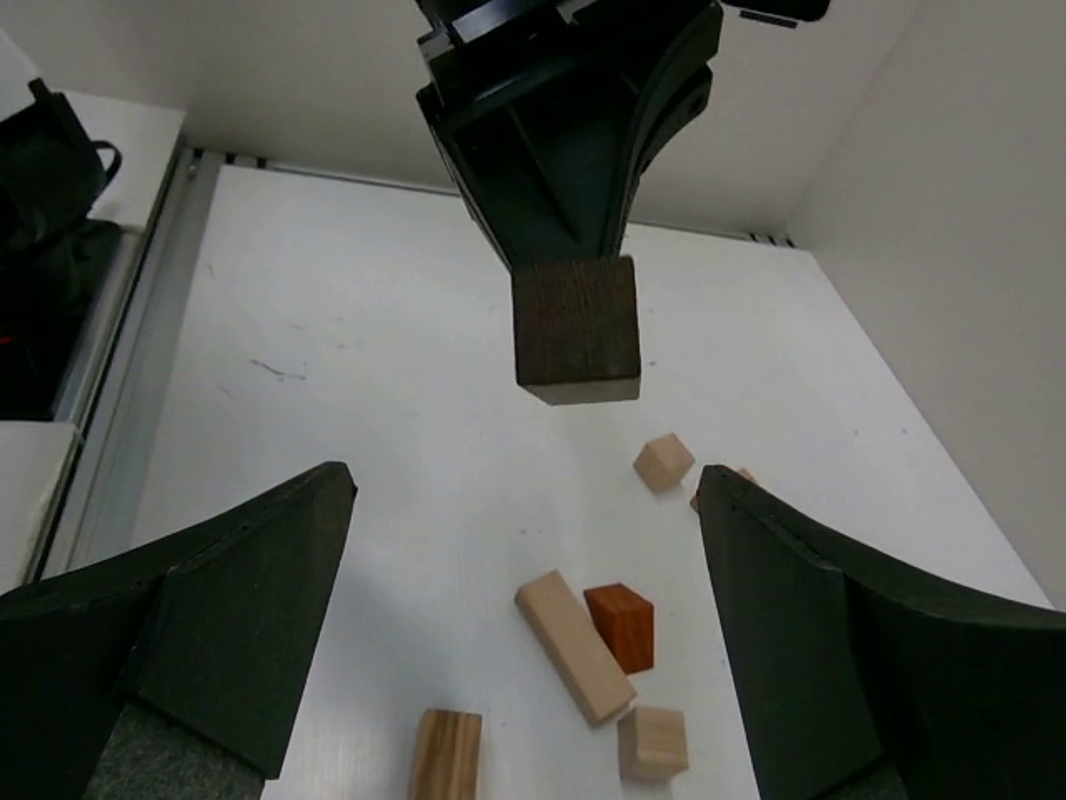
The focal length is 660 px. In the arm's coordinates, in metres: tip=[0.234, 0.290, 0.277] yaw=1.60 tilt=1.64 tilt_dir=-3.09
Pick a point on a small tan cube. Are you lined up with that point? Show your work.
Small tan cube: at (663, 459)
Where the gripper would land if lowered vertically: (384, 777)
Error right in the image ~ 0.167 m
Error up in the image ~ 0.220 m
Image right, in the arm's axes = (cos(yaw), sin(yaw)) = (cos(1.60), sin(1.60)) = (-0.029, 1.000)
Image up, in the arm's axes = (-sin(yaw), cos(yaw)) = (-1.000, -0.029)
Move = error right * image right + error up * image up = 0.167 * (-0.029, 1.000) + 0.220 * (-1.000, -0.029) = (-0.225, 0.161) m
Target = tip + move = (0.234, 0.290) + (-0.225, 0.161) = (0.009, 0.451) m
Distance to move = sqrt((-0.225)**2 + 0.161**2) = 0.277 m
Lined up (within 0.02 m)? 0.277 >= 0.02, so no
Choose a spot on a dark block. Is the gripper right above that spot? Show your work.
Dark block: at (575, 307)
Where the gripper would land if lowered vertically: (384, 777)
Error right in the image ~ 0.005 m
Error up in the image ~ 0.033 m
Image right, in the arm's axes = (cos(yaw), sin(yaw)) = (cos(1.60), sin(1.60)) = (-0.029, 1.000)
Image up, in the arm's axes = (-sin(yaw), cos(yaw)) = (-1.000, -0.029)
Move = error right * image right + error up * image up = 0.005 * (-0.029, 1.000) + 0.033 * (-1.000, -0.029) = (-0.033, 0.004) m
Target = tip + move = (0.234, 0.290) + (-0.033, 0.004) = (0.201, 0.294) m
Distance to move = sqrt((-0.033)**2 + 0.004**2) = 0.033 m
Lined up (within 0.02 m)? 0.033 >= 0.02, so no
